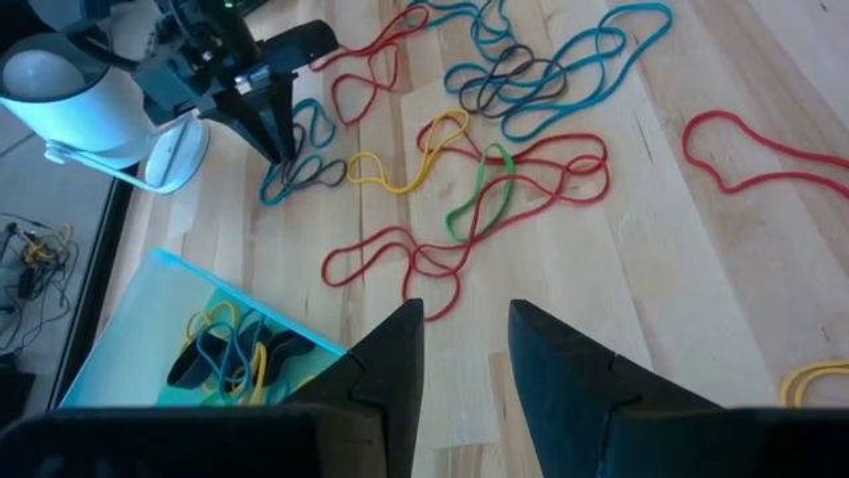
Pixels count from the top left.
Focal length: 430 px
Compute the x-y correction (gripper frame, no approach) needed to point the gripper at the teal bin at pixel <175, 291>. 23.7 cm to the left; 11.6 cm down
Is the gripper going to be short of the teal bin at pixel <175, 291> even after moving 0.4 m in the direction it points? no
